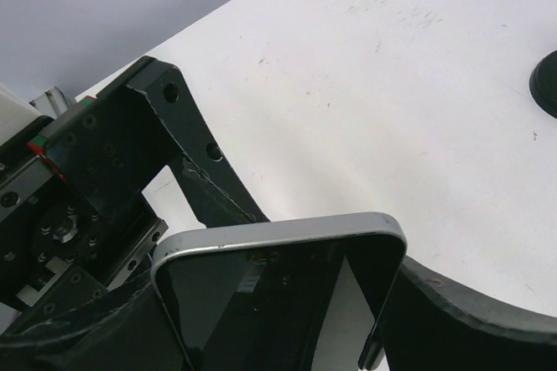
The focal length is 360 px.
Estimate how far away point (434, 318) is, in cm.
8.5
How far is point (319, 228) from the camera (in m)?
0.095
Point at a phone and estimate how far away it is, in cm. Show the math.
Position in the image: (272, 289)
Endpoints: (172, 324), (383, 304)
Span in pixels = √((383 - 172)² + (324 - 304)²) = 212 px
Actual span ≈ 6.6 cm
Depth = focal length · actual span / span in pixels = 360 · 6.6 / 212 = 11.2 cm
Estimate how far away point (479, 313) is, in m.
0.074
